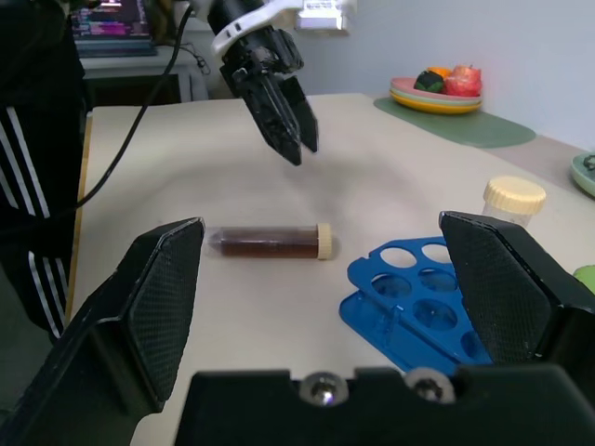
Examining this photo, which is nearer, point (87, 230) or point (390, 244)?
point (390, 244)

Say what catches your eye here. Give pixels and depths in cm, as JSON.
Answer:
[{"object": "loose tube", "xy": [269, 242], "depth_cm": 31.9}]

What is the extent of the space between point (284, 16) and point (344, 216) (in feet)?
0.662

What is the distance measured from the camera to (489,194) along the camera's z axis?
0.786ft

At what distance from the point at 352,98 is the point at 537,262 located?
2.709ft

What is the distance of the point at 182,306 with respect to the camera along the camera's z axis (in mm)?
84

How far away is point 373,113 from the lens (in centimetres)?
74.9

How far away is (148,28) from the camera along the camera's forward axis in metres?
1.321

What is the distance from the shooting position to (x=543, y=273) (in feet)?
0.215

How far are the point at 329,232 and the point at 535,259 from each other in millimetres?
256

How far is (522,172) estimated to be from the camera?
1.738ft

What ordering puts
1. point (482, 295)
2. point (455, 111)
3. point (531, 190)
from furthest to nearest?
1. point (455, 111)
2. point (531, 190)
3. point (482, 295)

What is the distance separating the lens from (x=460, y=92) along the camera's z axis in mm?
745

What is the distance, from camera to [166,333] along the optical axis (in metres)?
0.074

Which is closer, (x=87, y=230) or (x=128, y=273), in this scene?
(x=128, y=273)

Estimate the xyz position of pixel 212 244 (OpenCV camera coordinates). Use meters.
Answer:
(-0.072, 0.018, 0.323)

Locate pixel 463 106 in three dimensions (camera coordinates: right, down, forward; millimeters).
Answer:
(333, -234, 722)
